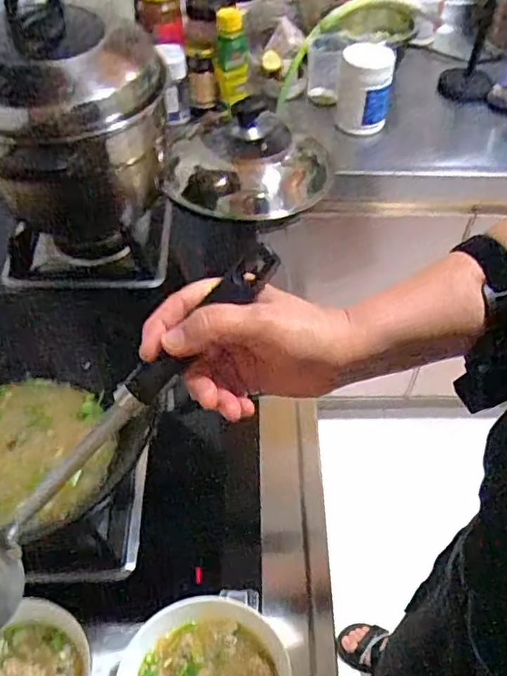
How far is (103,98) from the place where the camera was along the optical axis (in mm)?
734

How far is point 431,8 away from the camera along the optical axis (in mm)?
1390

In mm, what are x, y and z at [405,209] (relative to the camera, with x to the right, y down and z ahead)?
(289, -219, 1130)

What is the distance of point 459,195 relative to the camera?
44.76 inches

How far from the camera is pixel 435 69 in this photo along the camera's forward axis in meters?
1.356

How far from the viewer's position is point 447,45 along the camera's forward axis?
1401 millimetres

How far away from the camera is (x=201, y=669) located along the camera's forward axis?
1.507 ft

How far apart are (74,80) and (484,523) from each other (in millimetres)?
648

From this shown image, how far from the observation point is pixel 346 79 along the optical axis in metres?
1.133

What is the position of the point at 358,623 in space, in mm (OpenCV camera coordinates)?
(249, 671, 1189)

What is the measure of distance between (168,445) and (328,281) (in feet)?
2.100

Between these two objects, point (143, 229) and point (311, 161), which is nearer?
point (143, 229)

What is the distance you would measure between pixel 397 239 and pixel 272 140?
0.985ft

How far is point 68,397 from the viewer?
635 millimetres

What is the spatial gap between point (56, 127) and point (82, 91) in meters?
0.054

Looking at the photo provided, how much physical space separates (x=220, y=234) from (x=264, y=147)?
0.172 meters

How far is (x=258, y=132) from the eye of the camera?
105.0 centimetres

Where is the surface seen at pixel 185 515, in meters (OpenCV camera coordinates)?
(-0.074, 0.203, 0.604)

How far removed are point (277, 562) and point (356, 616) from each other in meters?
0.571

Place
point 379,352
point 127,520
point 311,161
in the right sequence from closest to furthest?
point 379,352
point 127,520
point 311,161

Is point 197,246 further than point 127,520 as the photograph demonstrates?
Yes

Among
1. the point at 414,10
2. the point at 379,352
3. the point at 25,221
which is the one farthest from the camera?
the point at 414,10

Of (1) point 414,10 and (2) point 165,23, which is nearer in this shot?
(2) point 165,23
